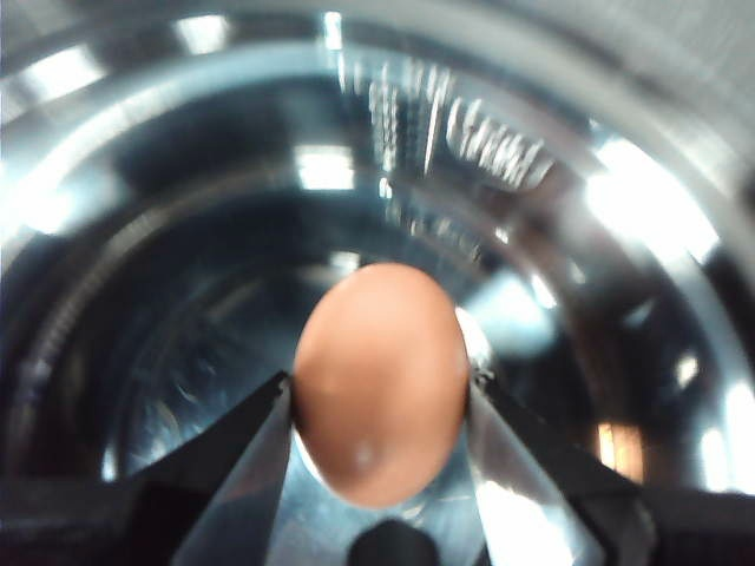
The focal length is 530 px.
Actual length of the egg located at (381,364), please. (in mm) At its longest, the egg located at (381,364) measures roughly 57 mm.
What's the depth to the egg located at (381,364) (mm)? Looking through the camera, the egg located at (381,364) is about 114 mm away.
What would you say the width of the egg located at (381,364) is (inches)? The span of the egg located at (381,364) from edge to edge is 1.6 in.
